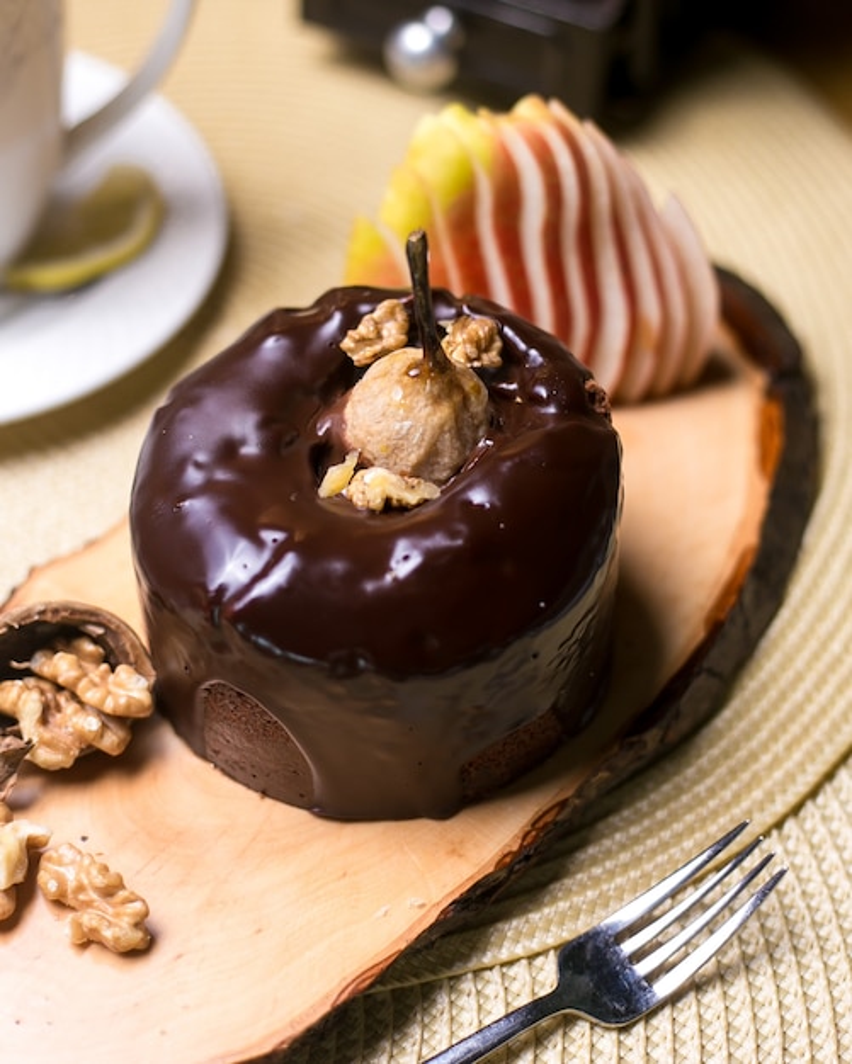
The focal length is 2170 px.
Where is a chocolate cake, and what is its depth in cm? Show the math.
Pixel: (386, 587)
Edge pixels: (131, 500), (606, 638)
Size in pixels = √((606 - 131)² + (638 - 500)²) = 495 px
Real size ≈ 9.4 cm
Distance from the camera = focal length × real size / size in pixels = 2170 × 9.4 / 495 = 41.2 cm
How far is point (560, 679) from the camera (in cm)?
42.6
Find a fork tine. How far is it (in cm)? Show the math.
Pixel: (669, 884)
Edge pixels: (607, 930), (747, 825)
Size in pixels = √((747 - 607)² + (930 - 825)²) = 175 px
Real size ≈ 3.4 cm
Distance from the camera = focal length × real size / size in pixels = 2170 × 3.4 / 175 = 42.2 cm
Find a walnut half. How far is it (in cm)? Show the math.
Pixel: (94, 899)
Edge pixels: (45, 852), (147, 947)
Size in pixels = √((147 - 45)² + (947 - 852)²) = 139 px
Real size ≈ 2.6 cm
Distance from the camera = focal length × real size / size in pixels = 2170 × 2.6 / 139 = 40.6 cm
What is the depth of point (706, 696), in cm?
45.7
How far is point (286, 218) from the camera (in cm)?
59.2
